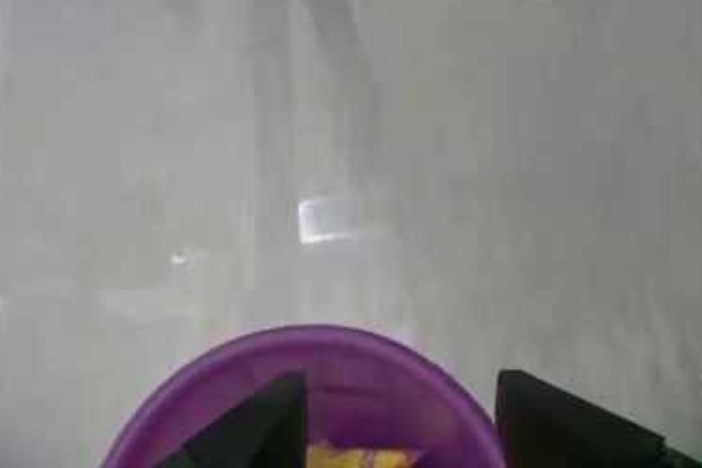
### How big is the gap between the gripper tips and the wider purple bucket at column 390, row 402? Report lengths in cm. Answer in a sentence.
Distance is 16.0 cm.

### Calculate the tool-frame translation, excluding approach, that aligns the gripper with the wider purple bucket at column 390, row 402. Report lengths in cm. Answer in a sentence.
It's 0.8 cm right and 7.7 cm down in the gripper's frame.

